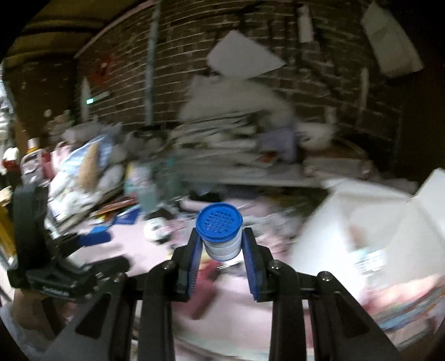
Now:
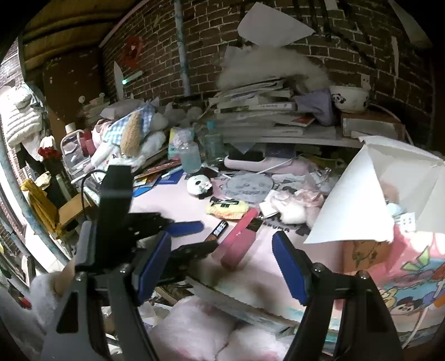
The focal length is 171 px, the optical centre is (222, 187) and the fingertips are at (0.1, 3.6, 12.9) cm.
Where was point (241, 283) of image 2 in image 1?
[206, 332]
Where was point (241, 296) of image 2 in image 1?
[208, 344]
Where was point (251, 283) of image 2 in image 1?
[217, 332]
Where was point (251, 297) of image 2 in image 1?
[218, 344]
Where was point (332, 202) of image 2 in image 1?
[299, 252]
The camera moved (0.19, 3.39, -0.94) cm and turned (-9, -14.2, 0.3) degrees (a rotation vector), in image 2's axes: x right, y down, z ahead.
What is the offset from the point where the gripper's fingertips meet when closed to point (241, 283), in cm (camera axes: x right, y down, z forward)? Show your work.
Same point in image 1: (206, 332)
Lens distortion: too large to triangulate
Depth ≈ 17.9 cm
Right of the camera ≈ 2.3 cm
Down from the camera ≈ 11.4 cm
Offset = (right, down, depth) − fingertips = (2.3, 11.4, 17.9) − (0.1, 3.6, 12.9) = (2.2, 7.8, 5.0) cm
Between the fingers? no
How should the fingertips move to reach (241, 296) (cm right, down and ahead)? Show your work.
Same point in image 1: (208, 344)
Lens distortion: too large to triangulate
Depth ≈ 16.5 cm
Right of the camera ≈ 2.2 cm
Down from the camera ≈ 12.3 cm
Offset = (right, down, depth) − fingertips = (2.2, 12.3, 16.5) − (0.1, 3.6, 12.9) = (2.1, 8.7, 3.6) cm
Between the fingers? no
